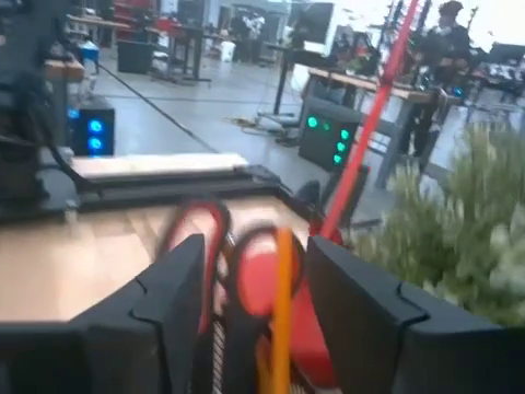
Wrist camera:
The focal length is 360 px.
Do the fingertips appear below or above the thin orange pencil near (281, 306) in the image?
above

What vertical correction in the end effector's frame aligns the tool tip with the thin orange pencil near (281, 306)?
5.2 centimetres down

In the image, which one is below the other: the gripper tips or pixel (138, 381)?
pixel (138, 381)

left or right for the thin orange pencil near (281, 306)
right

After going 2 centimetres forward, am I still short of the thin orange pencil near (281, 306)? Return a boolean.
true

